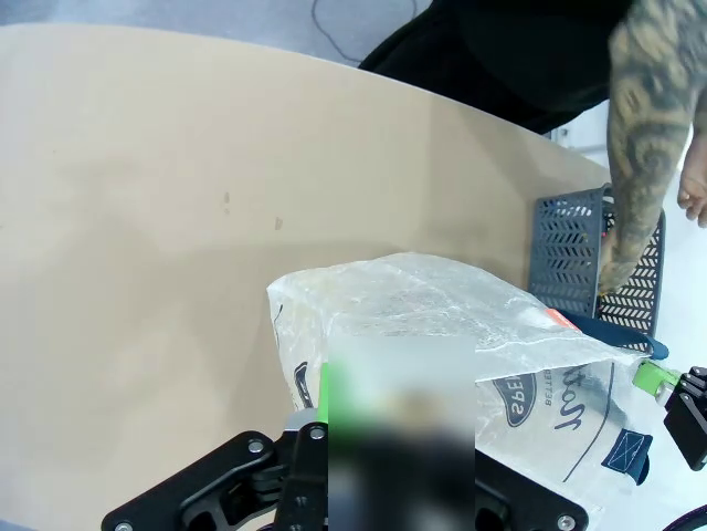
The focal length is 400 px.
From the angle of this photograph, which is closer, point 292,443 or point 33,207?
point 292,443

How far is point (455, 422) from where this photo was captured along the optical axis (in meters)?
0.091

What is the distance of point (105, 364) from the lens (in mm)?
245

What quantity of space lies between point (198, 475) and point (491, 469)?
0.245 feet

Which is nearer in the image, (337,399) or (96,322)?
(337,399)

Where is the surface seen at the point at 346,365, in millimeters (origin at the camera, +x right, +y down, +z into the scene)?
(-4, 21, 102)

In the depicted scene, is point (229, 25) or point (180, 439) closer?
point (180, 439)

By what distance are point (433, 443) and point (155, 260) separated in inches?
9.55

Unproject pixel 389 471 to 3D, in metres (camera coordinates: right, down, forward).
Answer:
(0.006, 0.041, 0.083)

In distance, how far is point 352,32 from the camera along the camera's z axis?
130.1 cm

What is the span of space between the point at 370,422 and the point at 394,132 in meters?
0.299

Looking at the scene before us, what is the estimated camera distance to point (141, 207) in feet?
0.821

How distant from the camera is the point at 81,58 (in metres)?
0.212

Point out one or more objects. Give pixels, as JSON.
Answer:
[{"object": "bag", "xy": [442, 321]}]

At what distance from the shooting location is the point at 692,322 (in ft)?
3.021

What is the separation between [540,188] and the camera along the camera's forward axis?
42.4 centimetres

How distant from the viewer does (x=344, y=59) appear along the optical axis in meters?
1.302

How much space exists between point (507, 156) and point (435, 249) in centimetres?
14.3
